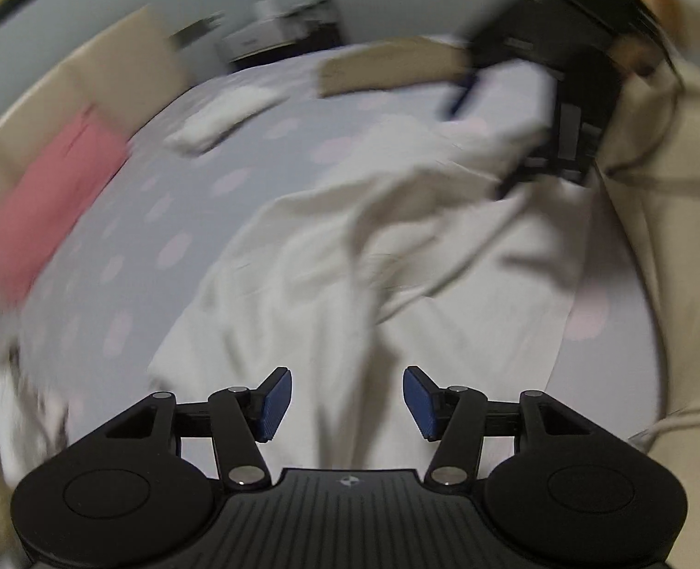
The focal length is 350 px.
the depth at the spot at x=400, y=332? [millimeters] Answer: 266 mm
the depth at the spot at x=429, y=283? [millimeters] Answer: 284 mm
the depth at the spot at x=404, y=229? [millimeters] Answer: 330 mm
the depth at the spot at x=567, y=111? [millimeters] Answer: 182 mm
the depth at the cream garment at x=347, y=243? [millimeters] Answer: 336 mm
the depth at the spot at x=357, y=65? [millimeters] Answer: 599 mm
